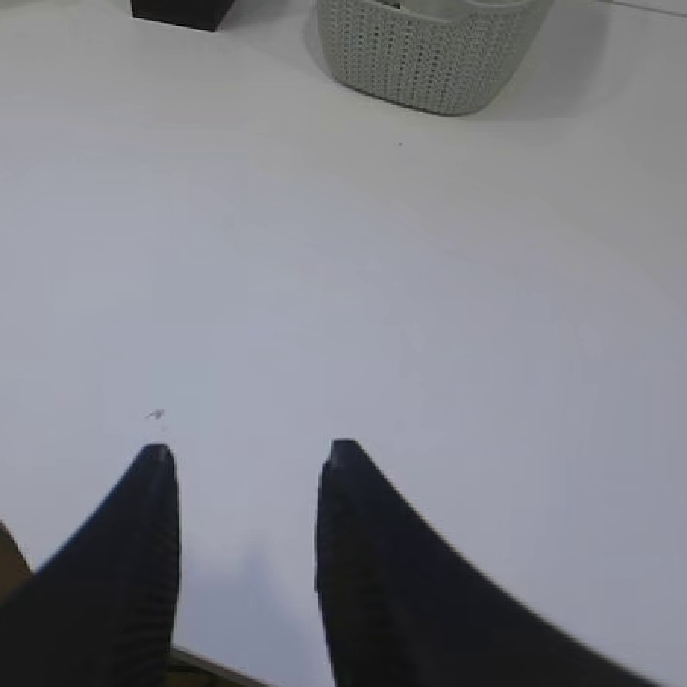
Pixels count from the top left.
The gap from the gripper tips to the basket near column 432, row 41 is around 17 in.
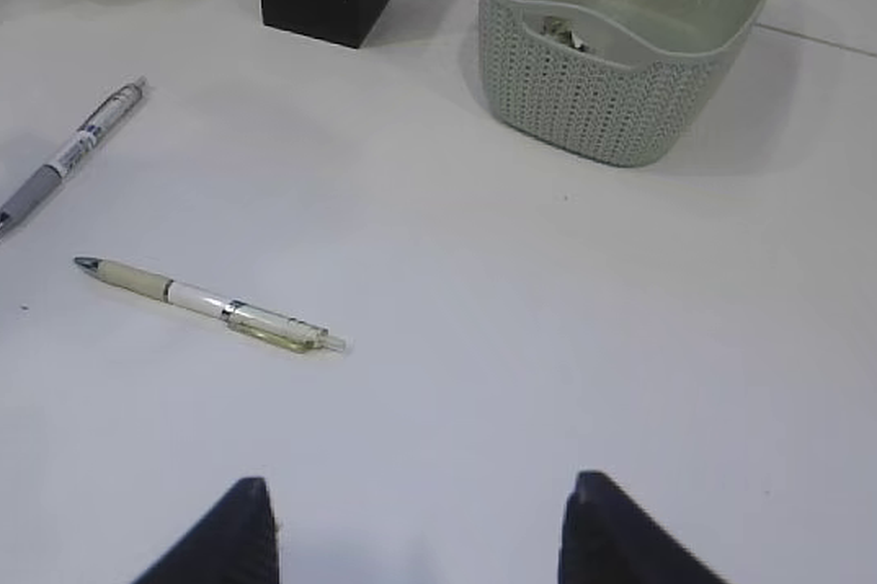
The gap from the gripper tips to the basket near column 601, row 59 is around 15 in.
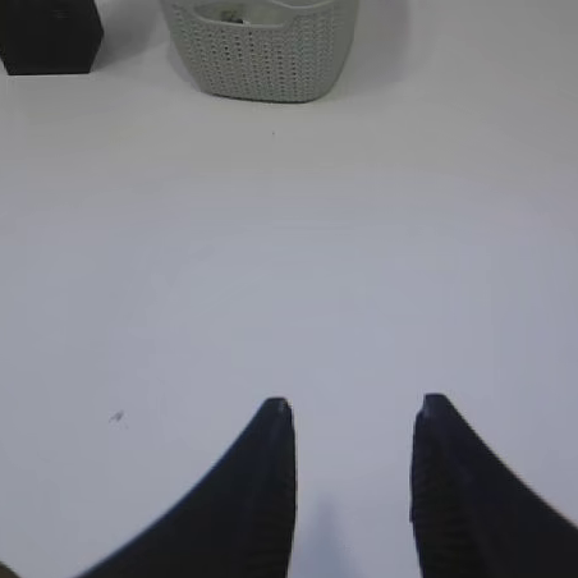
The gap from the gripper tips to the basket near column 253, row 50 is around 17 in.
